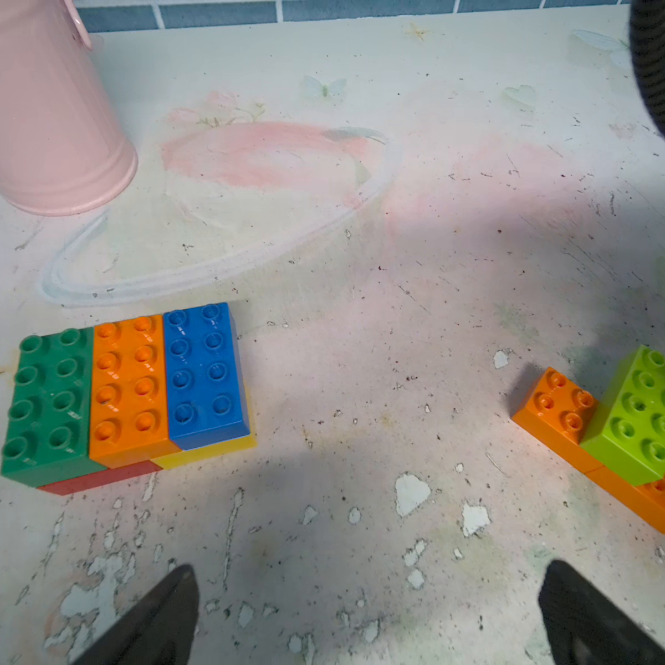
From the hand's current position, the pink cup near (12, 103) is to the left.
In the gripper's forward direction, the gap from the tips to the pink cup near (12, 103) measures 18 centimeters.
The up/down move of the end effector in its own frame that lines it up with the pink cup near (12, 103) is 11 centimeters up.
